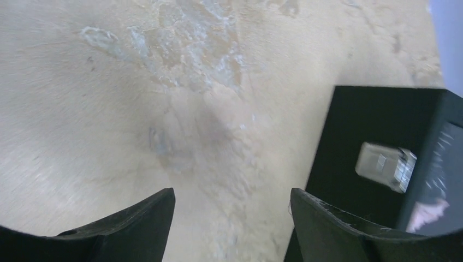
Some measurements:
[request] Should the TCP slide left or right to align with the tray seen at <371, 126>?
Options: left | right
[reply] right
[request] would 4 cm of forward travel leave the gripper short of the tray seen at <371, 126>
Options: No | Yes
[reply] Yes
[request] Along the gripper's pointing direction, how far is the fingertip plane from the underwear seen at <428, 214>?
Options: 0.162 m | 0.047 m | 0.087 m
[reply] 0.047 m
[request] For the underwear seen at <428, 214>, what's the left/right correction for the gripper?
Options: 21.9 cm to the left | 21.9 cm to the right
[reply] 21.9 cm to the right
